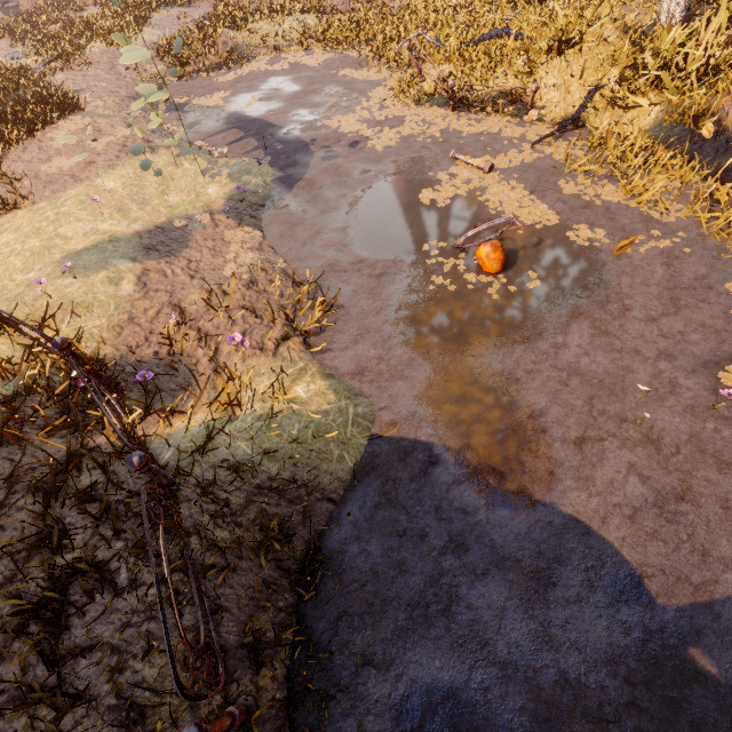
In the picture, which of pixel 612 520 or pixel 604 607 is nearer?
pixel 604 607

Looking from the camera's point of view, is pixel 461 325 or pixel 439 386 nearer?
pixel 439 386

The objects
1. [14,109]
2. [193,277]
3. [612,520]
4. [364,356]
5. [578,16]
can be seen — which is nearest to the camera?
[612,520]

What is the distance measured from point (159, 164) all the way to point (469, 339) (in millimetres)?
8567

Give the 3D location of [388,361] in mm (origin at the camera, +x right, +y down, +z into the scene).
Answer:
(327, -59, 5359)

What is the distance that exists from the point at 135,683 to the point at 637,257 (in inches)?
335

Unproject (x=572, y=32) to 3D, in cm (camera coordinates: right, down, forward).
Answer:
(494, -798, 877)

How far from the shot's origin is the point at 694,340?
5.23 metres

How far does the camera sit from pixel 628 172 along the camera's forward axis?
766 centimetres

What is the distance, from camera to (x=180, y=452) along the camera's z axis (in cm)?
376

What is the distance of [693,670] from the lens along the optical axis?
10.5ft

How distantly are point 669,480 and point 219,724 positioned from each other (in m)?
4.85

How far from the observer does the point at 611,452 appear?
4367 mm

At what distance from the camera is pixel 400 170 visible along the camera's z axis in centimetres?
854

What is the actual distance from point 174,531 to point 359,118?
439 inches

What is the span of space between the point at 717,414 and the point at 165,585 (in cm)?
644

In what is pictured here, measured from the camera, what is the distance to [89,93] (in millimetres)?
11547

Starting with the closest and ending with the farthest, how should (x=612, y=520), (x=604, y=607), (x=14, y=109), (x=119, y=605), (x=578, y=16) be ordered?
1. (x=119, y=605)
2. (x=604, y=607)
3. (x=612, y=520)
4. (x=578, y=16)
5. (x=14, y=109)

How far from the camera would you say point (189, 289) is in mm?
6258

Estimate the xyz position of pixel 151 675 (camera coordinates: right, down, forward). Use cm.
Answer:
(-170, 245, 290)

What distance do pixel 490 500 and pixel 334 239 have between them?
5405 millimetres

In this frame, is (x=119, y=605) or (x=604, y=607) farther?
(x=604, y=607)

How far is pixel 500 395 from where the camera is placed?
16.1ft
